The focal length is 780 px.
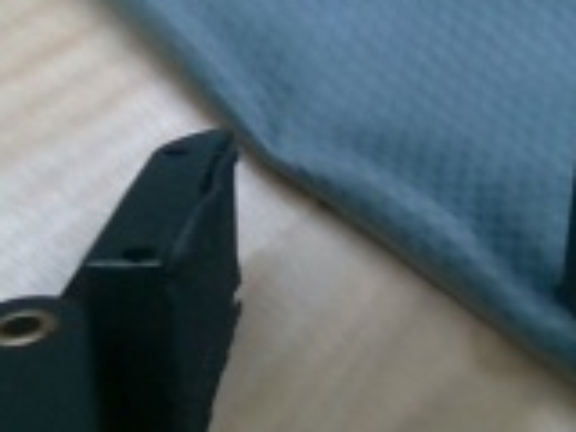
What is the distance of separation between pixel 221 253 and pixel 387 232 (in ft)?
0.118

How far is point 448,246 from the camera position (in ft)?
0.371

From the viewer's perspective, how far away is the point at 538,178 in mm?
102

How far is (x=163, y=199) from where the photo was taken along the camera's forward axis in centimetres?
8.1

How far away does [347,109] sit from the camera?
12.2 centimetres

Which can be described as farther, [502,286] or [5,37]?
[5,37]

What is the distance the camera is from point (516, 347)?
0.359 ft

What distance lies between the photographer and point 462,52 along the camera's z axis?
0.369 ft

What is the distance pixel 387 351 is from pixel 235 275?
0.026 metres

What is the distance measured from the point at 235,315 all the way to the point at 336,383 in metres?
0.017

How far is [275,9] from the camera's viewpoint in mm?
129

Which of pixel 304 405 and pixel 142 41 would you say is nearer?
pixel 304 405

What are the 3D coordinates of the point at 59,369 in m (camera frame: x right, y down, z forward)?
(-0.018, 0.012, 0.064)

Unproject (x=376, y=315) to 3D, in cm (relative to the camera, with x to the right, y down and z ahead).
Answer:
(1.3, 1.4, 11.2)

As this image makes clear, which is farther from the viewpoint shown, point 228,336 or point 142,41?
point 142,41

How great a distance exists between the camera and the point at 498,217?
103mm

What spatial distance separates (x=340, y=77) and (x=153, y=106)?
0.100 feet

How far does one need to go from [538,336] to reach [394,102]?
0.042 metres

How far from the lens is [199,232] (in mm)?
78

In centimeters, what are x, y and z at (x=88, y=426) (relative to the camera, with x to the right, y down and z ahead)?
(-1.4, 1.5, 5.8)
